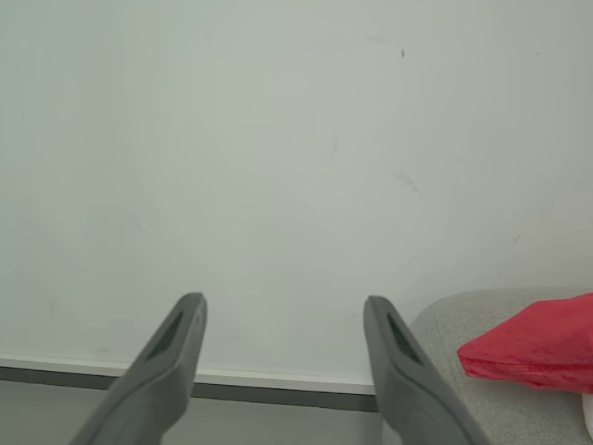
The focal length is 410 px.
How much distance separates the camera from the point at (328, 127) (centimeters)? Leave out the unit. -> 57
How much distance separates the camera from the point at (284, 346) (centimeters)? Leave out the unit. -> 70
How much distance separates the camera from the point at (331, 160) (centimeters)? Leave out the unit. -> 58
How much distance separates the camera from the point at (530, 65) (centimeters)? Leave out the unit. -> 51
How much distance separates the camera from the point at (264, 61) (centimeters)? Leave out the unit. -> 56
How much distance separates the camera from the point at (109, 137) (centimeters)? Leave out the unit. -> 61
